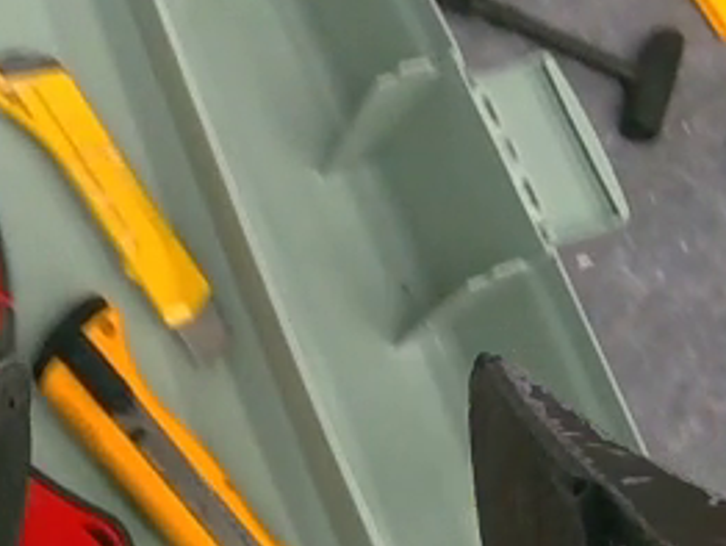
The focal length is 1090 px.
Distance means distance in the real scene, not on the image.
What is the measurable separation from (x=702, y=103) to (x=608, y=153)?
7.8 centimetres

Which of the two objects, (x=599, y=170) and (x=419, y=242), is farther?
(x=419, y=242)

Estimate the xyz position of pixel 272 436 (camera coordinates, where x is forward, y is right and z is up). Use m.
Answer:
(0.400, -0.034, -0.060)

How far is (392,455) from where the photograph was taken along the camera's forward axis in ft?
1.773

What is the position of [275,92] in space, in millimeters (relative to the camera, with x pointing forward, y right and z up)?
(590, -48, 98)

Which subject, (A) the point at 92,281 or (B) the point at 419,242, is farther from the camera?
(B) the point at 419,242

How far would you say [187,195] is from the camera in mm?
421

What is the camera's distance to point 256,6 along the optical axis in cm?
60.4

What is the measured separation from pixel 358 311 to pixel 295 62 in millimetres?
146

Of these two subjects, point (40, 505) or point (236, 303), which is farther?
point (236, 303)

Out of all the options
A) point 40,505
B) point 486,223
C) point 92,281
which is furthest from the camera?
point 486,223

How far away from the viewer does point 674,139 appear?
65.5 centimetres

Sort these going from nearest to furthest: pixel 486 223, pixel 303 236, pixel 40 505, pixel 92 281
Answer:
pixel 40 505 < pixel 92 281 < pixel 486 223 < pixel 303 236

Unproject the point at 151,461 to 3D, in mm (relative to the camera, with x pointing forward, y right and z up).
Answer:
(372, -74, -65)

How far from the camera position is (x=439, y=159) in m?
0.533

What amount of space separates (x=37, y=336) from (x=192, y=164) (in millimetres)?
90

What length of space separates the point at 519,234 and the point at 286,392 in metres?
0.150

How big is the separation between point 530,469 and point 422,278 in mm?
456

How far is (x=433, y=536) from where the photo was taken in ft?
1.747

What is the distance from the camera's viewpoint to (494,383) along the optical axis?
0.137 meters

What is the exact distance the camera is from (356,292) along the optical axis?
56.5 centimetres

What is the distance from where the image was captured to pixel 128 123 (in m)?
0.426

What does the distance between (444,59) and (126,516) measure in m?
0.252
